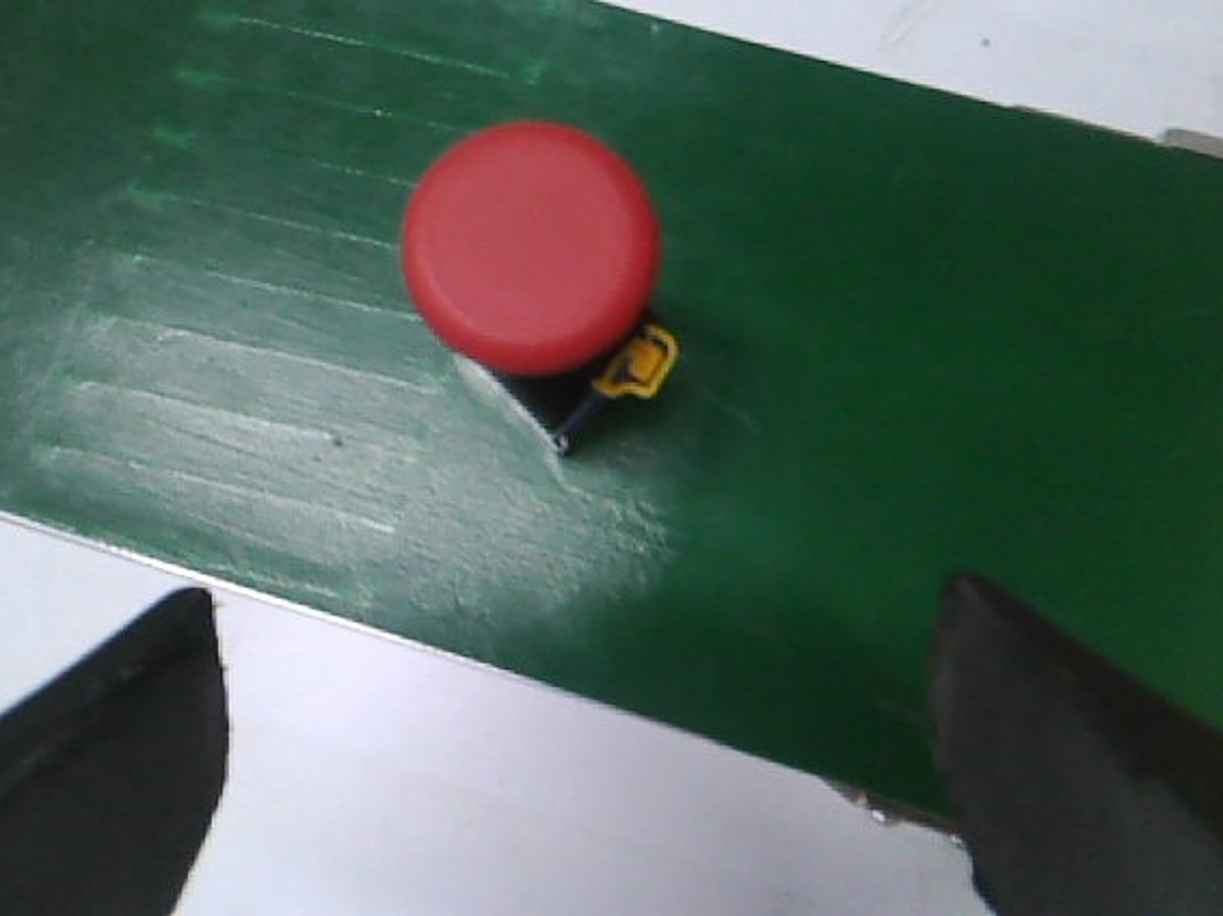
the red button grasp width (cm): 4
